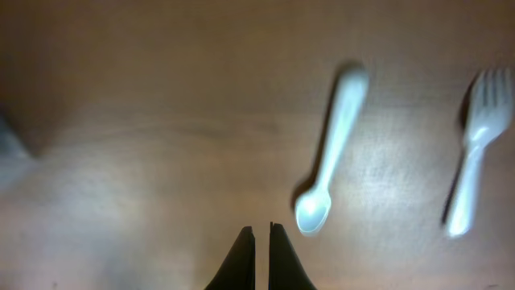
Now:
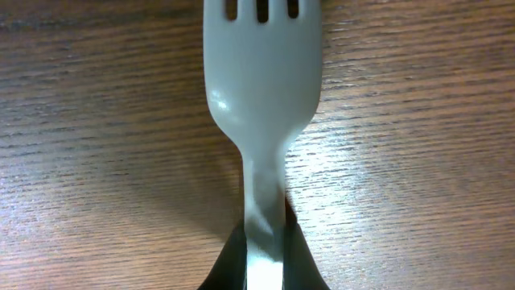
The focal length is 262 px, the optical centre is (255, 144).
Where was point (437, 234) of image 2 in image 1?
out of view
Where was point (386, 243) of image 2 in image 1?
out of view
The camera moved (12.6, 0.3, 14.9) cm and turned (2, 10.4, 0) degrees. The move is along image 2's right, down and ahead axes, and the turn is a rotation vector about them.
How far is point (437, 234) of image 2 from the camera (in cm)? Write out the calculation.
In image 1: out of view, so can't triangulate
Estimated depth ~ 10.3 cm
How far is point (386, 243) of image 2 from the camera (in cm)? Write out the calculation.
In image 1: out of view, so can't triangulate
Estimated depth ~ 10.4 cm
